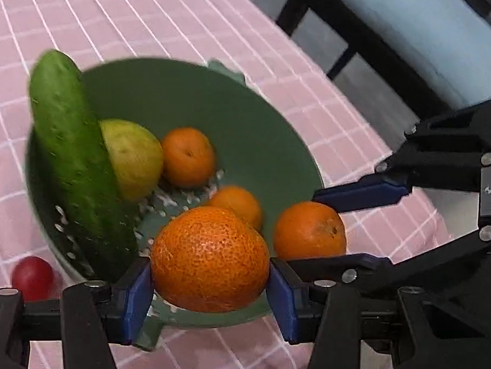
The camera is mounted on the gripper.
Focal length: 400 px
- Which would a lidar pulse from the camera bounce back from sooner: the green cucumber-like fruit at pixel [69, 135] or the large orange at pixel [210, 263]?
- the large orange
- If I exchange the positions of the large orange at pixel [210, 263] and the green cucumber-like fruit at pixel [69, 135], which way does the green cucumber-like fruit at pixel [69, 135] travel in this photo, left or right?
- right
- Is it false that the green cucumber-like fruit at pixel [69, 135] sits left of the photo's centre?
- no
